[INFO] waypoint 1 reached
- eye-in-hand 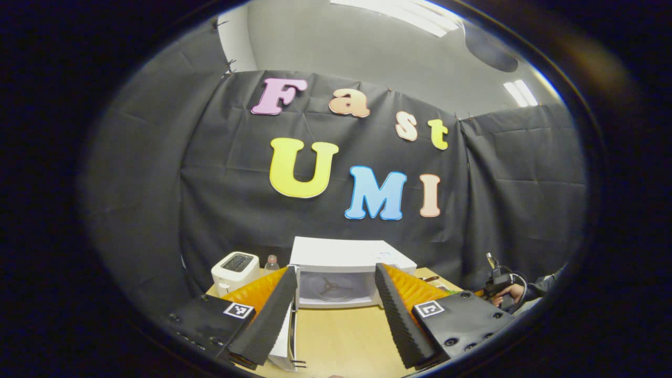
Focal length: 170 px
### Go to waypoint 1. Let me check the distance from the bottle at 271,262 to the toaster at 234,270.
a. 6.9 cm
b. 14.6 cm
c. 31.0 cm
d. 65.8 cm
b

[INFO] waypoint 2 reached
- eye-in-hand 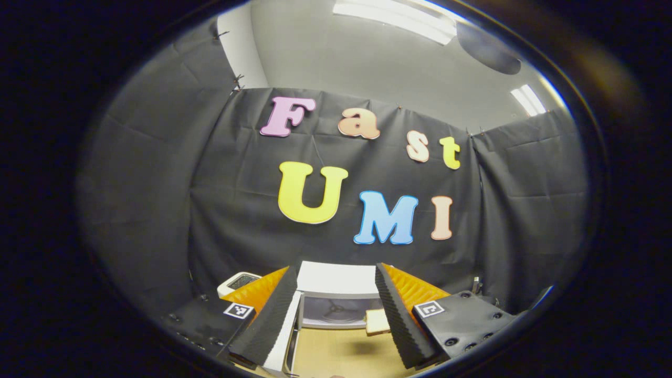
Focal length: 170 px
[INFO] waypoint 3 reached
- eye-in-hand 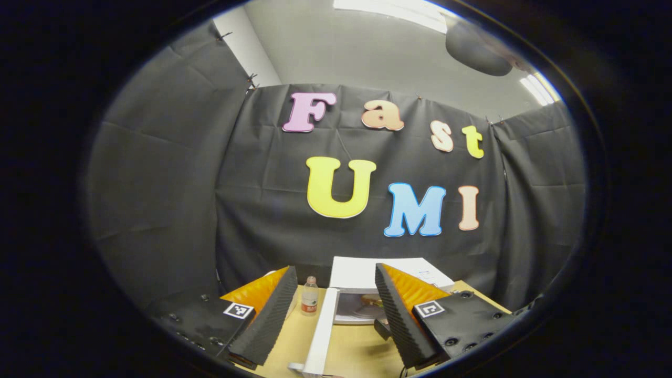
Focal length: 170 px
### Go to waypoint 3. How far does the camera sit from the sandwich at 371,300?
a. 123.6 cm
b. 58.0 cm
b

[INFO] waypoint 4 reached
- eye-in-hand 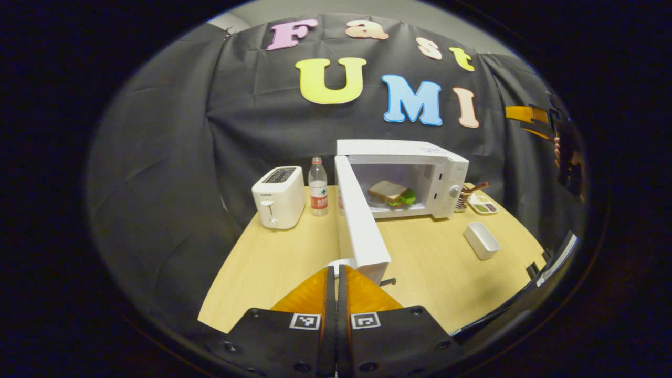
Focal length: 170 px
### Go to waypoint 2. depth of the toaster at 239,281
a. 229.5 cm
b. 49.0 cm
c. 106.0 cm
b

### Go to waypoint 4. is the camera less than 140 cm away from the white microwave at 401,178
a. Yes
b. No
a

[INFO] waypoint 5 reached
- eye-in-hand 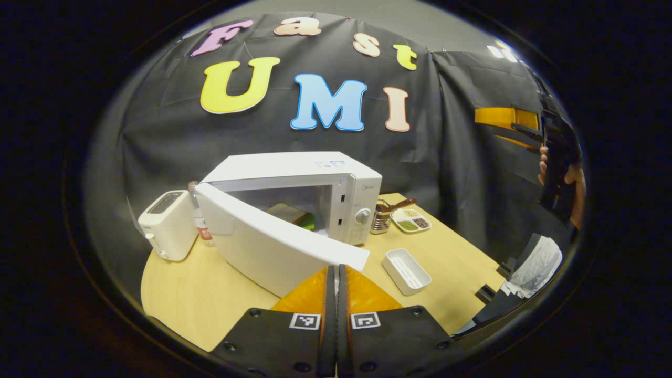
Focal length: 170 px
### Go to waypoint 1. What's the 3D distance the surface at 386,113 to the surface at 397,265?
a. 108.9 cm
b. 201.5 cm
a

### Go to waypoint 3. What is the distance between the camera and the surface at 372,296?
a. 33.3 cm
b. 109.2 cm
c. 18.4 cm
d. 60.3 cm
d

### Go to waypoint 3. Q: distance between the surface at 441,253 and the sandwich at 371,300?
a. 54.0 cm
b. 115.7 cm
a

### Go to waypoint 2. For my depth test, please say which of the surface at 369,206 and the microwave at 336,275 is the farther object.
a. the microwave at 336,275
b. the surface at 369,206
b

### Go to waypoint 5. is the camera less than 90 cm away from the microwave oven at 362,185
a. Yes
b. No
a

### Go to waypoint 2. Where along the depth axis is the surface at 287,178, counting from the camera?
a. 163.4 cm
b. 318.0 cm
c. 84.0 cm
c

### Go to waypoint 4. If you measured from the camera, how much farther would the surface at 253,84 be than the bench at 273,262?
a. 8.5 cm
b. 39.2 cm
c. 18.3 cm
c

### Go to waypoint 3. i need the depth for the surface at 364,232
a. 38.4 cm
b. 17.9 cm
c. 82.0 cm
c

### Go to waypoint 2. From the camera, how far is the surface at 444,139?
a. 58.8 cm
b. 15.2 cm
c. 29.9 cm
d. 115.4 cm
d

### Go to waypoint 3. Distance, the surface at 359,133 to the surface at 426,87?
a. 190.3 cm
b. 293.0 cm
a

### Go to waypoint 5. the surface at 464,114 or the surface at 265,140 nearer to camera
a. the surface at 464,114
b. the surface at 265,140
b

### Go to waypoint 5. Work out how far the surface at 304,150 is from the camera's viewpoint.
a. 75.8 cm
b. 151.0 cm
a

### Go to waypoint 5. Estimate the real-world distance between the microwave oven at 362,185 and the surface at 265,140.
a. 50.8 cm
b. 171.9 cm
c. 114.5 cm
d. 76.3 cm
a

